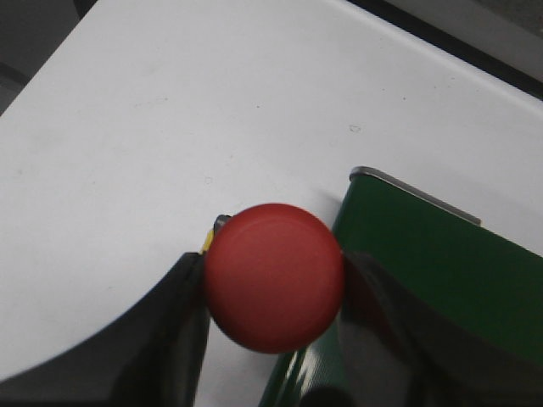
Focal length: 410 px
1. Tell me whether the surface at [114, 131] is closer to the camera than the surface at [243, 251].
no
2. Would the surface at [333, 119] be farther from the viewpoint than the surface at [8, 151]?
yes
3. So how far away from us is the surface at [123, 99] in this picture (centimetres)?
31.1 centimetres
